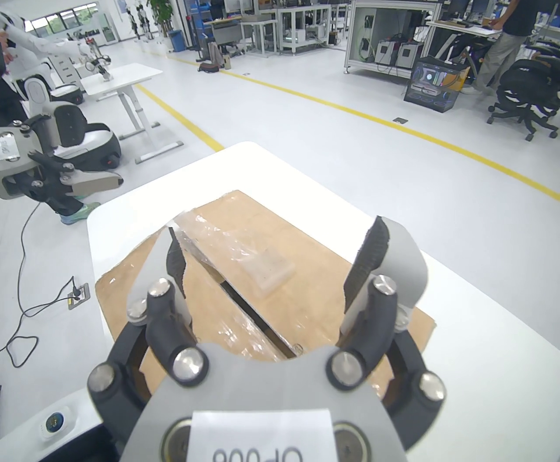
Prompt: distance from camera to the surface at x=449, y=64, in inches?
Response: 75.9in

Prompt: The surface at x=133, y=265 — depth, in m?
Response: 0.265m

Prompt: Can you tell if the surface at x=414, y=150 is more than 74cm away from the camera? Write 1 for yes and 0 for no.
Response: 1

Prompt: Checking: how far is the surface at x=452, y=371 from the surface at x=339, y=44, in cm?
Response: 589.3cm

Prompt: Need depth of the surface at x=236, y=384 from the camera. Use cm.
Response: 5.4cm

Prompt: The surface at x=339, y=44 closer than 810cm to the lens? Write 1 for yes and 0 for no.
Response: 1

